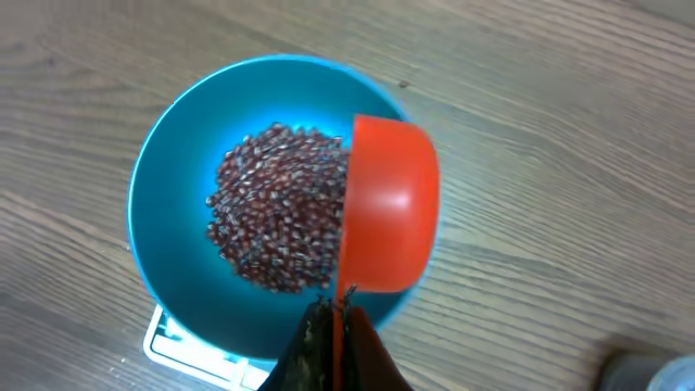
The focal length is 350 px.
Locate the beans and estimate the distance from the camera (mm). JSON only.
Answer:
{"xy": [277, 222], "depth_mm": 241}

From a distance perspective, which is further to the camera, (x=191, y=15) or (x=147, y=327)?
(x=191, y=15)

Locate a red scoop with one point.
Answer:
(391, 206)

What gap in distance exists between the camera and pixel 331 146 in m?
0.25

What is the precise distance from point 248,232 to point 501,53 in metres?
0.26

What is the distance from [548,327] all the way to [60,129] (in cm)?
43.9

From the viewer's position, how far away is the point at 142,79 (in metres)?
0.30

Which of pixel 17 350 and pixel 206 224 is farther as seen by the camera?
pixel 17 350

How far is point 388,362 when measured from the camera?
63 mm

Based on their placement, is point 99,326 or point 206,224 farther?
point 99,326

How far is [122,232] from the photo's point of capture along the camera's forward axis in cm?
28.6

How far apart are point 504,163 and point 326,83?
0.585ft

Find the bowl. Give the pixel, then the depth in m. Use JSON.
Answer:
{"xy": [164, 218], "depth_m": 0.210}

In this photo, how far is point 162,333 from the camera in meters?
0.26

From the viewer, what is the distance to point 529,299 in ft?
0.95

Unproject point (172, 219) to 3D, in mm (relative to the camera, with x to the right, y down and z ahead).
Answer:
(-106, 16, 216)

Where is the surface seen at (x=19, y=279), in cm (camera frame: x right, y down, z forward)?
(-26.1, 6.9, 27.9)

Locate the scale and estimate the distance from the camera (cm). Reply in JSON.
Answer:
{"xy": [179, 342], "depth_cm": 26.3}

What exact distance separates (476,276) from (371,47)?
0.21 m

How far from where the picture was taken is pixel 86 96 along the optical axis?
29.6 cm

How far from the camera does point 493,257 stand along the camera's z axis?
0.29 m
